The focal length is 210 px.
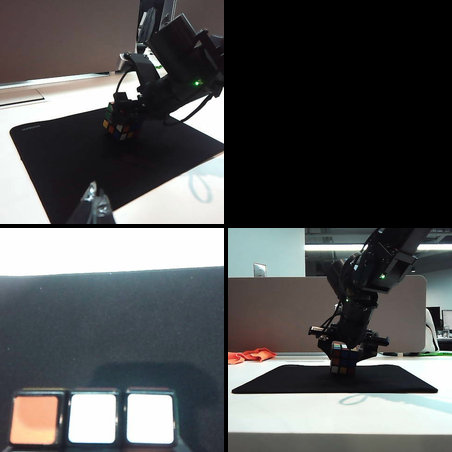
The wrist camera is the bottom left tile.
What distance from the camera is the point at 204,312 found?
157 mm

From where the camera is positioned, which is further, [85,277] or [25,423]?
[85,277]

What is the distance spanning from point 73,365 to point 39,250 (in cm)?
13.9

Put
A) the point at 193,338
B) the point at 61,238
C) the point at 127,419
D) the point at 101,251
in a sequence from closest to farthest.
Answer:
the point at 127,419 < the point at 193,338 < the point at 101,251 < the point at 61,238

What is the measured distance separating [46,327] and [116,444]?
0.12 meters

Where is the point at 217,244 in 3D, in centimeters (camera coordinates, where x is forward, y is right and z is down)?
(18.3, 9.3, -8.4)

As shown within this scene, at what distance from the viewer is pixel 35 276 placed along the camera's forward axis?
0.688ft

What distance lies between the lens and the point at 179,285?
0.17 metres

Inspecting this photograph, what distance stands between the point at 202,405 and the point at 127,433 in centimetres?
6.9

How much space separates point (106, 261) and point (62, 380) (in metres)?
0.12

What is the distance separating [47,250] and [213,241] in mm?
162

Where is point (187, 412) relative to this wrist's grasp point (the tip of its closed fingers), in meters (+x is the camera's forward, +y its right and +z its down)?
(0.035, 0.052, 0.008)

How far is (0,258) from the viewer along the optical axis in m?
0.23

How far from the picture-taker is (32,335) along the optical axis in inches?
7.11

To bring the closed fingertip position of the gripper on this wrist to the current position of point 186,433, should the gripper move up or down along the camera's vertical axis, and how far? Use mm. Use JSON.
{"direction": "down", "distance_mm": 19}

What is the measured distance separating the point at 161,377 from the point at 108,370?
0.04 meters

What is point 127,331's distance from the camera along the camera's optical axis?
0.537 ft

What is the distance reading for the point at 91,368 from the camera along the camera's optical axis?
15.7 cm

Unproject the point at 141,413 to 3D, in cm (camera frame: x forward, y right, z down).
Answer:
(8.6, 1.2, 3.0)

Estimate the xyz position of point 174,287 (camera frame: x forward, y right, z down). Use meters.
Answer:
(0.171, 0.051, -0.042)

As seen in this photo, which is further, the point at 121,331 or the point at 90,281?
the point at 90,281

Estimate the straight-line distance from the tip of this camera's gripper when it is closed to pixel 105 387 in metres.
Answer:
0.05

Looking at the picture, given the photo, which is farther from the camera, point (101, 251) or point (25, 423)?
point (101, 251)

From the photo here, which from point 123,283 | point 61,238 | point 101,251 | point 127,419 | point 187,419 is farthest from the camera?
point 61,238

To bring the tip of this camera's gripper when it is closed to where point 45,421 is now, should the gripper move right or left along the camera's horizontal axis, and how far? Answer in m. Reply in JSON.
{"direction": "left", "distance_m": 0.023}

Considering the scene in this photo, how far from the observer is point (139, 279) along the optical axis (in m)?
0.18

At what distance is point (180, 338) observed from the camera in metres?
0.15
